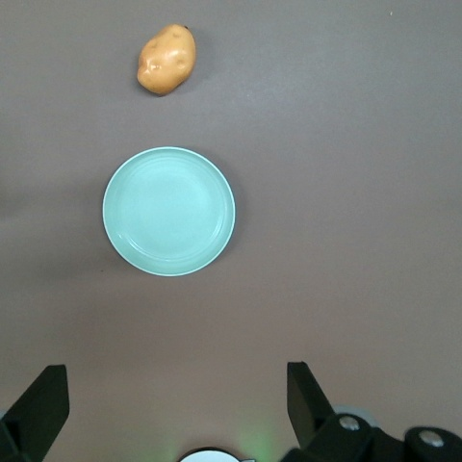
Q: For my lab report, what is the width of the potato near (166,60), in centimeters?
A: 9.2 cm.
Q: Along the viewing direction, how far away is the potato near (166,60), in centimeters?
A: 47.5 cm.
